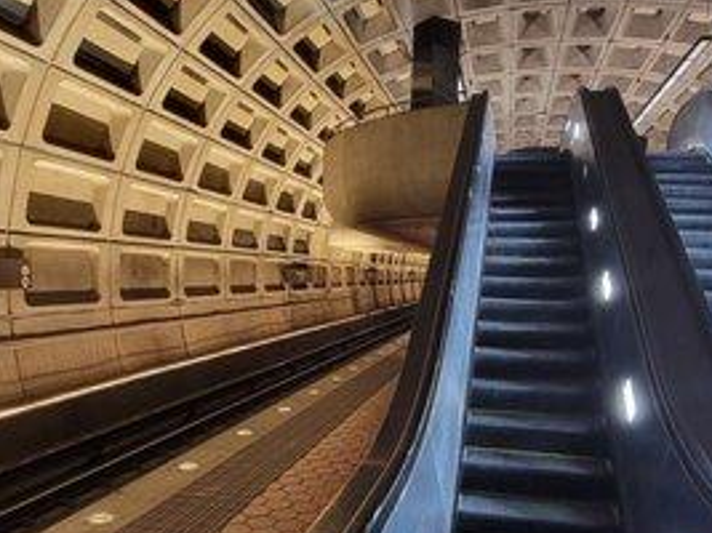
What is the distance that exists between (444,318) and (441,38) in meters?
8.11

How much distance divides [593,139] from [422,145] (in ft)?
12.2

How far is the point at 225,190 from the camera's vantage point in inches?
400

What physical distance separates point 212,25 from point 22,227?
349 centimetres

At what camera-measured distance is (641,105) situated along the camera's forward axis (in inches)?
629

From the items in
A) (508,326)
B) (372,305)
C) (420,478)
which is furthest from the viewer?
(372,305)

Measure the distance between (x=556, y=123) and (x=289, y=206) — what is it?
1090cm

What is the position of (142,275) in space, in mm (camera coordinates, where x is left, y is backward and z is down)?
(2831, -8137, 134)

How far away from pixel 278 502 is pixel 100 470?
184 cm

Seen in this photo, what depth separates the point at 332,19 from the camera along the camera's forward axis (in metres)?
9.76

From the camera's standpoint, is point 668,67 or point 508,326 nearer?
point 508,326

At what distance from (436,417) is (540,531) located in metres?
0.97

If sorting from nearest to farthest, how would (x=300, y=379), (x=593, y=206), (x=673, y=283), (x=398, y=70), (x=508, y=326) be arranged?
(x=673, y=283)
(x=508, y=326)
(x=593, y=206)
(x=300, y=379)
(x=398, y=70)

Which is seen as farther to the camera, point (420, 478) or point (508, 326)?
point (508, 326)

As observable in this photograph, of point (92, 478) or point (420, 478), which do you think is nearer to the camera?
point (420, 478)

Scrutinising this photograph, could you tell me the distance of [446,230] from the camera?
472 cm

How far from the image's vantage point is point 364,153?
1015 centimetres

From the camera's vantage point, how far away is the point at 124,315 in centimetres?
763

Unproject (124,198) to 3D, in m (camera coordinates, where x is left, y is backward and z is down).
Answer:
(2.87, -7.62, -0.83)

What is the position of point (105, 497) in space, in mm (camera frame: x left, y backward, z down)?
(2080, -5024, 1920)

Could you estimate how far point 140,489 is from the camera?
5152 mm

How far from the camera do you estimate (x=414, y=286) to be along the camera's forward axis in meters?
25.2

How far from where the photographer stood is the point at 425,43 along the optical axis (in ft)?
34.5
